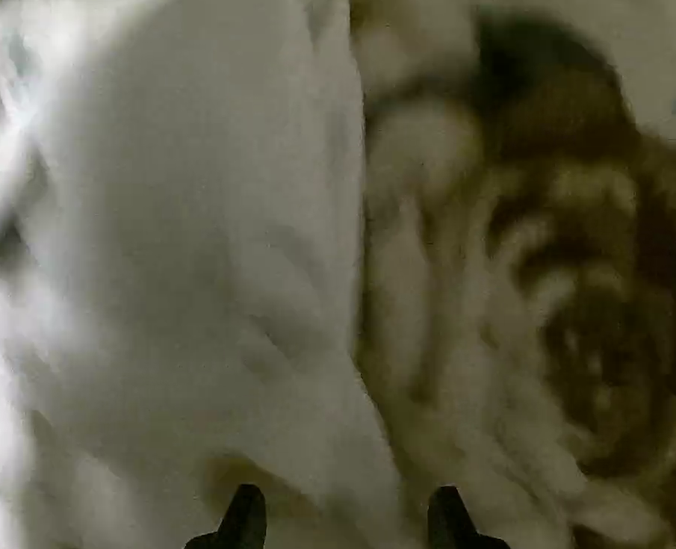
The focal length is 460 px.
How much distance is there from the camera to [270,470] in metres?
0.114

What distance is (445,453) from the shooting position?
0.352 ft

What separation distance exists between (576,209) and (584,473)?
0.216ft

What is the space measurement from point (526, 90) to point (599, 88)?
0.063ft

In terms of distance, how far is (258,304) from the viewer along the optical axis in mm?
120

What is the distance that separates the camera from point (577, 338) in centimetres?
10.0

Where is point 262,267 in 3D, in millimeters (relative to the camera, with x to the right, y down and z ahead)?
(-20, -2, 121)

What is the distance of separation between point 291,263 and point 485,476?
0.074 m

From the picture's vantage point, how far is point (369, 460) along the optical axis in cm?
11.0

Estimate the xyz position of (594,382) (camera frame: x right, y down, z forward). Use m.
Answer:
(0.062, 0.023, 0.097)

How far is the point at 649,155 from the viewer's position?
92mm

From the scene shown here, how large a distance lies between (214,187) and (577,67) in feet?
0.341

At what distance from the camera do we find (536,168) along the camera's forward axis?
103 millimetres

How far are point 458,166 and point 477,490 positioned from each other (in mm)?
82

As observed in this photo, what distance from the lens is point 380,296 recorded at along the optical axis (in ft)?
0.379

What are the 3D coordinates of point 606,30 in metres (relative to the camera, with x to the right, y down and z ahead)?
(0.069, -0.071, 0.096)

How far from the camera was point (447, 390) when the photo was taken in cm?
10.9

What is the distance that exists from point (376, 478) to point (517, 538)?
4.1 cm
